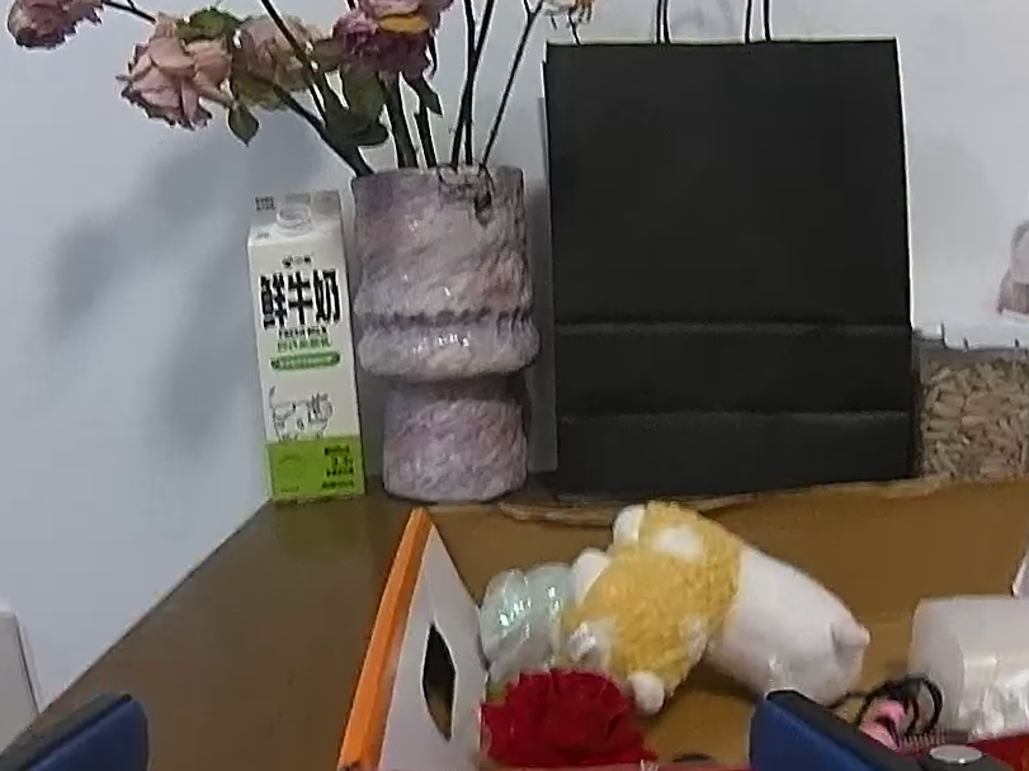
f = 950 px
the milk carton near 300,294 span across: 7 centimeters
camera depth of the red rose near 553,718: 30 centimeters
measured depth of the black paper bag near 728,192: 62 centimeters
